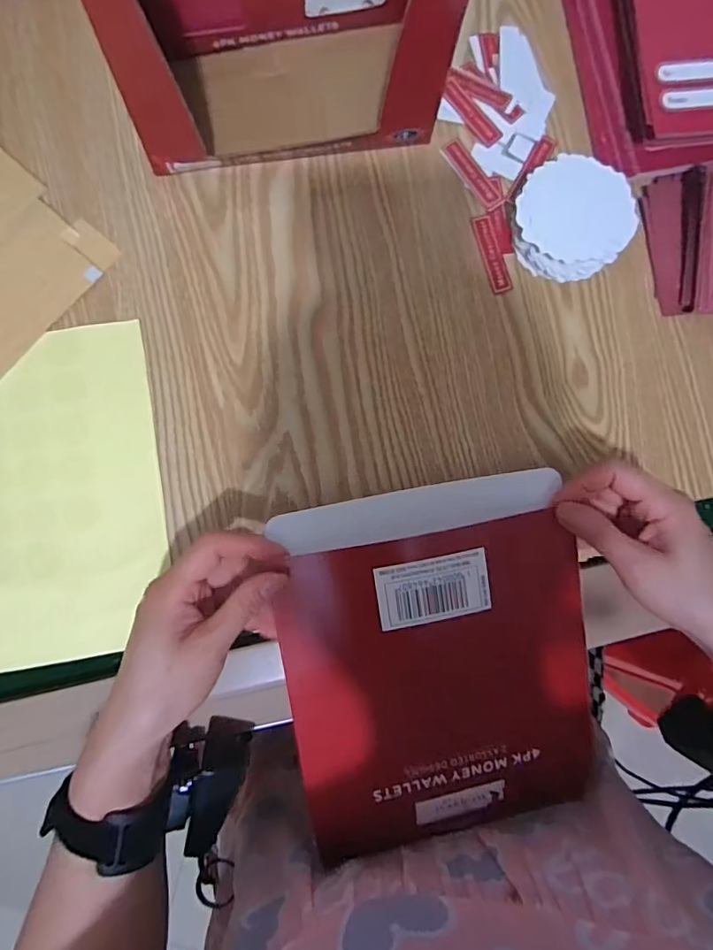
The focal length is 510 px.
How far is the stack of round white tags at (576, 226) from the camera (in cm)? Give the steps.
Edges: (572, 153), (572, 282)
True size ≈ 9.1 cm
Size in pixels = 282 − 153 = 129 px
Distance from the camera = focal length × true size / size in pixels = 510 × 9.1 / 129 = 36.0 cm
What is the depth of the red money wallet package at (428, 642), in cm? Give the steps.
Edges: (408, 489), (468, 823)
True size ≈ 21.1 cm
Size in pixels = √((468 − 408)² + (823 − 489)²) = 339 px
Distance from the camera = focal length × true size / size in pixels = 510 × 21.1 / 339 = 31.7 cm
